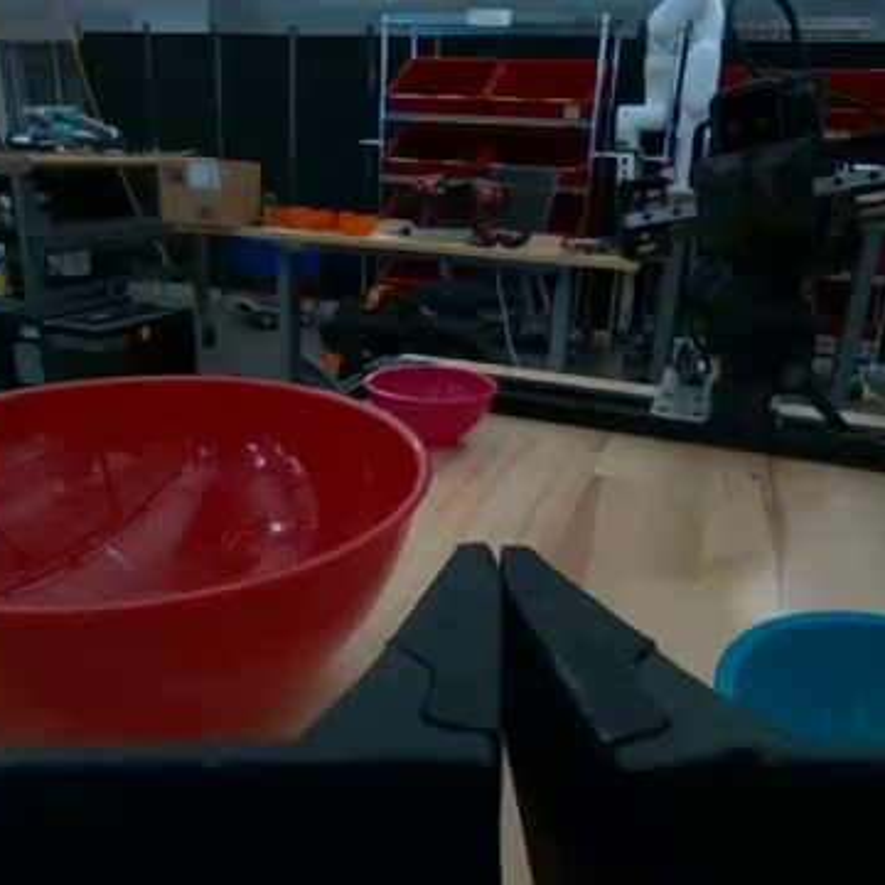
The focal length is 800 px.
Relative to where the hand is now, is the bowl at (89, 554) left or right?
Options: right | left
left
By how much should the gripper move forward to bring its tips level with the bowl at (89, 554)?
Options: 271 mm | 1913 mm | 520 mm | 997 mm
271 mm
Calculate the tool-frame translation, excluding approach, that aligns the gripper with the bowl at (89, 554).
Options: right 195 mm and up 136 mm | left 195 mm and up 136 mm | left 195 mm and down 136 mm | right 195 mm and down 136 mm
left 195 mm and down 136 mm
